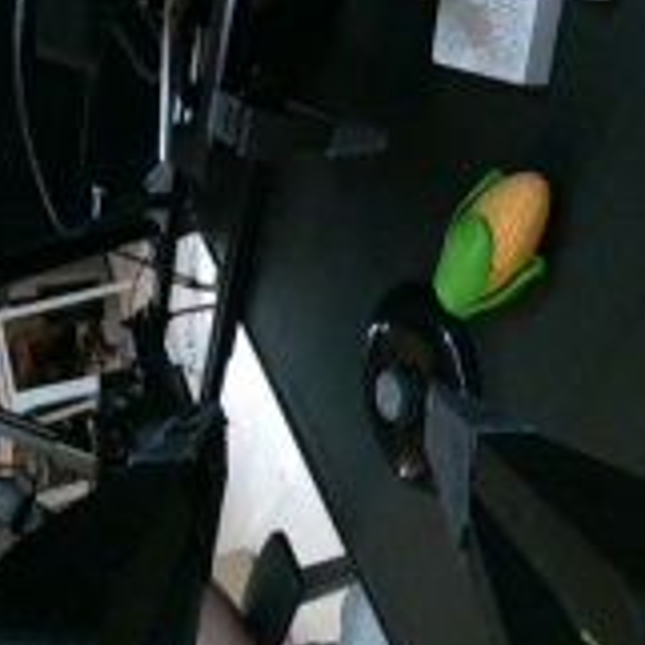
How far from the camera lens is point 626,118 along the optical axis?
0.33 metres

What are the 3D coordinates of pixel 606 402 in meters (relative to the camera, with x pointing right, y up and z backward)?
(0.157, -0.033, -0.353)

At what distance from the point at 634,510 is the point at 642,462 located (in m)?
0.28

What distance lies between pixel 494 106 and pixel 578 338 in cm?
12.1

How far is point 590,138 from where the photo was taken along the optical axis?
349mm

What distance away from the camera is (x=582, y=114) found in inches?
13.87

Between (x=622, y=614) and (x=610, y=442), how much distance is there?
0.30 meters

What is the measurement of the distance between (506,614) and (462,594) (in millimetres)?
371

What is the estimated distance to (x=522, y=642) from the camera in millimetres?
110

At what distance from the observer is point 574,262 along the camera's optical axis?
363 mm

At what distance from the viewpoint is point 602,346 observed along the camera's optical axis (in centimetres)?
35.2

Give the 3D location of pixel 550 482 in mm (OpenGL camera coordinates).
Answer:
(35, -18, -97)

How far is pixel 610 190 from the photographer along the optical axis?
342mm

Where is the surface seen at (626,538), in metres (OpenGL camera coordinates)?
(0.039, -0.021, -0.082)

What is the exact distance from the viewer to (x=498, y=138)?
402 mm

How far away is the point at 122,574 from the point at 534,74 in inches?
13.45

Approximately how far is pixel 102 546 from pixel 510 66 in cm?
33.6

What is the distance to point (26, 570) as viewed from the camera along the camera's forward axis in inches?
3.14
